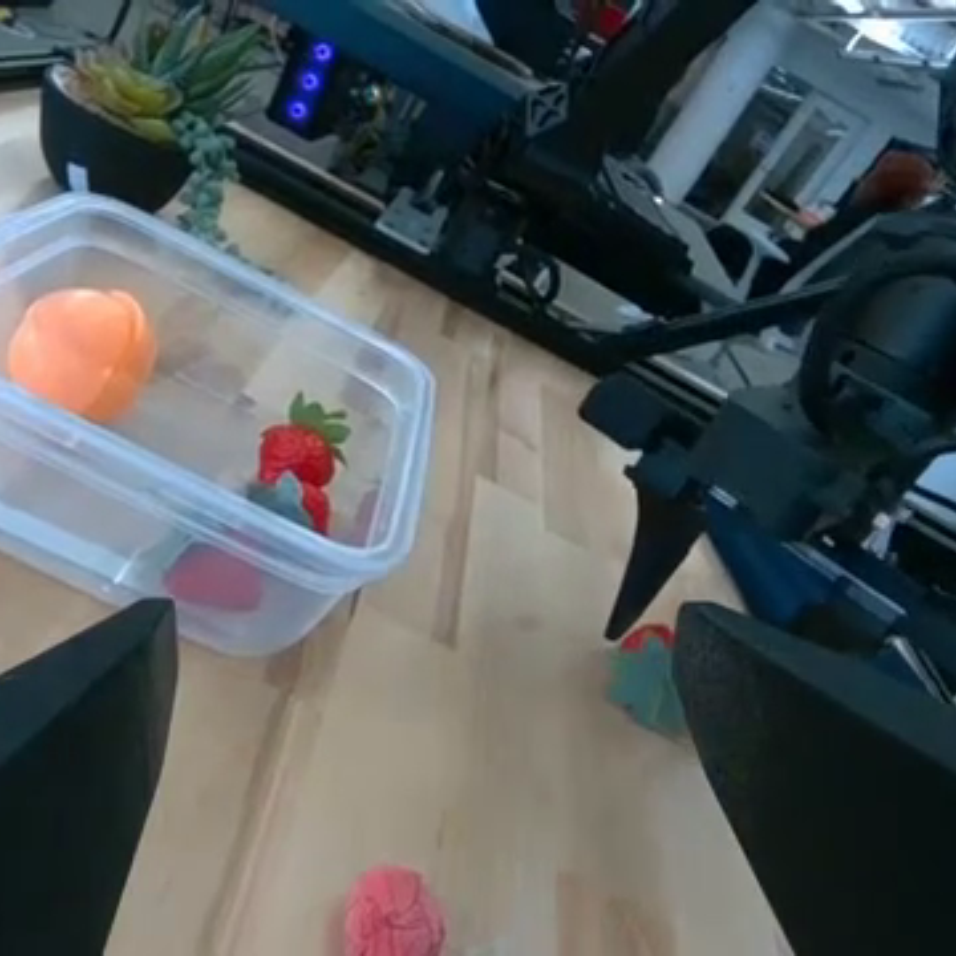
Prompt: What is the forward (approach-axis) distance from the jaw tips to the round orange fruit? Reply in plain English.
Response: 21.6 centimeters or so.

Prompt: The round orange fruit is on the left or the right of the end effector? Reply in plain English.
Response: I'd say left.

